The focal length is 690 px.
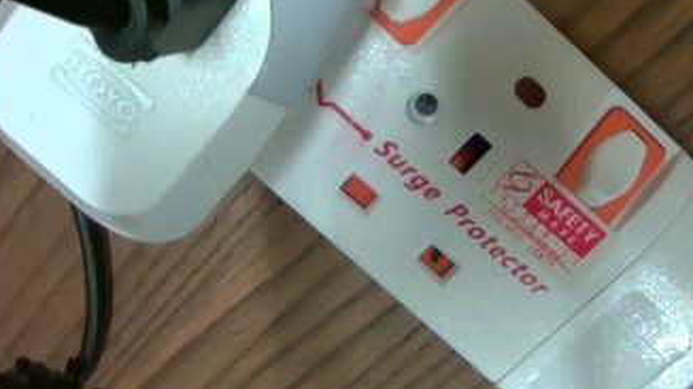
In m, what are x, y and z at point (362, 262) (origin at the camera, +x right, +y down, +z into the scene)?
(0.004, 0.014, 0.150)

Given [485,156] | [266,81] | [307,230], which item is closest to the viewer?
[266,81]

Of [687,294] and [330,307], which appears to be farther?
[330,307]

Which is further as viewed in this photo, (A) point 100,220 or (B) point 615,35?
(B) point 615,35

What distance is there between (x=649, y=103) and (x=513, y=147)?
0.041m

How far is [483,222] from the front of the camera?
14.0cm

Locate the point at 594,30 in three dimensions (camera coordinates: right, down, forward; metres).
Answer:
(0.056, -0.037, 0.148)

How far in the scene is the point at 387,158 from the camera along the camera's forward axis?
140 mm

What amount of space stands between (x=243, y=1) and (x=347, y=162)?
0.049 m

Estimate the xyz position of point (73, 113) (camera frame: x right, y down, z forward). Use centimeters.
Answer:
(-4.4, -1.3, 11.7)

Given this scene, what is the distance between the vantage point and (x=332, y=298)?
182 millimetres

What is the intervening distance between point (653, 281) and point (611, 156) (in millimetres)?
28

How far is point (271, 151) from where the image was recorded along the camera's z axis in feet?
0.480

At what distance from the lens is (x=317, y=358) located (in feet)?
0.619

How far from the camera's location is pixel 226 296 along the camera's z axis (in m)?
0.188

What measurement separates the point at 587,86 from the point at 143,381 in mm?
144

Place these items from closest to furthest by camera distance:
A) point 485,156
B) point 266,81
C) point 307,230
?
1. point 266,81
2. point 485,156
3. point 307,230

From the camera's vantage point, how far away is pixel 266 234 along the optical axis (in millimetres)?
180

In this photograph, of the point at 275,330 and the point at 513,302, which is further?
the point at 275,330

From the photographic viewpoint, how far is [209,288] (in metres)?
0.188

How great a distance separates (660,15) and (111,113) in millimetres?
114

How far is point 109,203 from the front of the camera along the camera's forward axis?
4.80 inches
